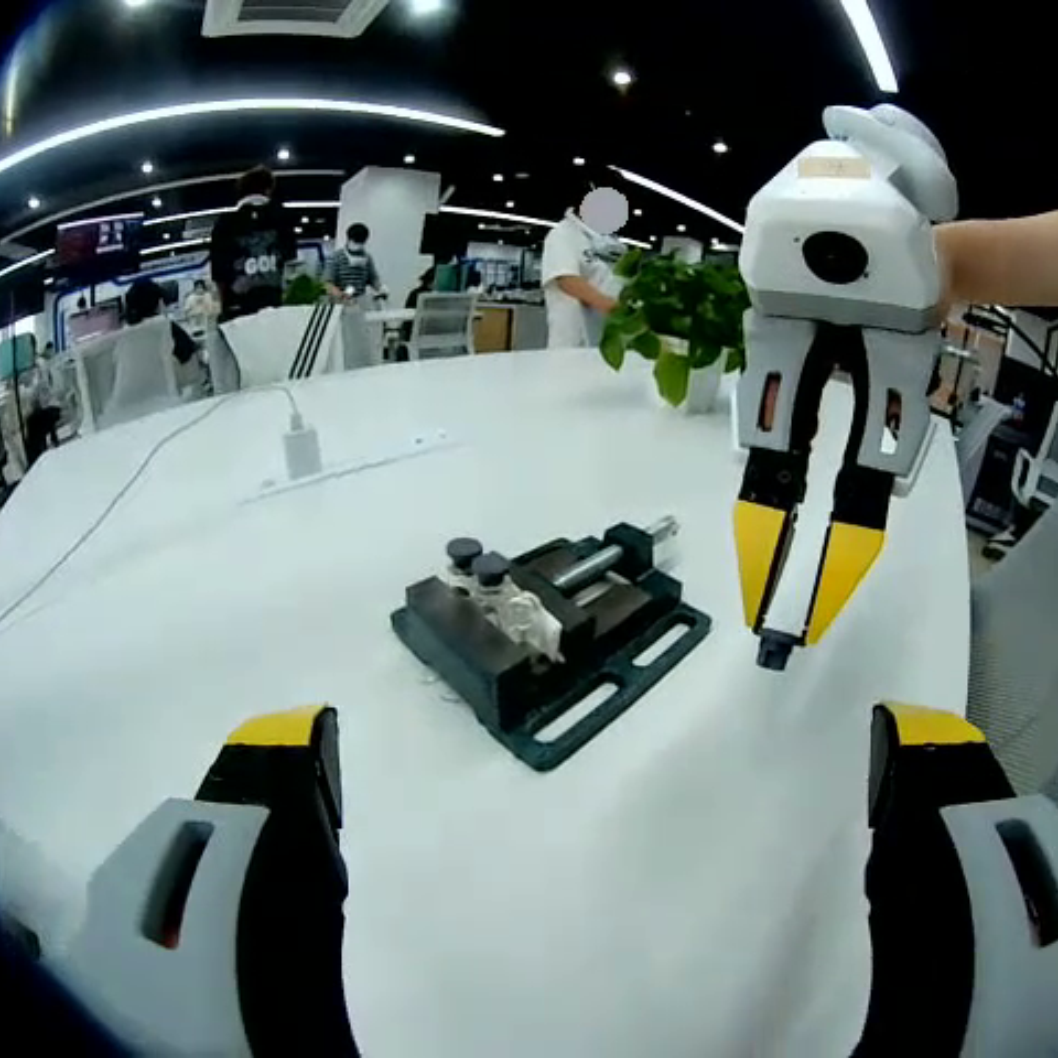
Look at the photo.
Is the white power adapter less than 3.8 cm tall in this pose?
No.
